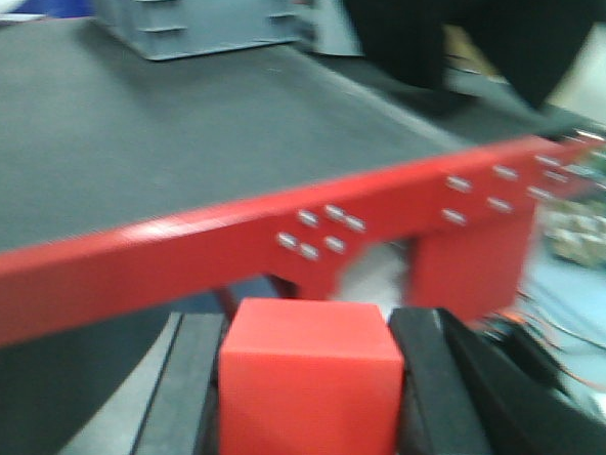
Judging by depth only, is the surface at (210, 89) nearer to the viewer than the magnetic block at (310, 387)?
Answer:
no
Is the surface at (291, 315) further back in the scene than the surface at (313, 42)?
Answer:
no
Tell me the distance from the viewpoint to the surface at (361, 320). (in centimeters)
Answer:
10.7 cm
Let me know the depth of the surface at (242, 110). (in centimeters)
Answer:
96.2 cm
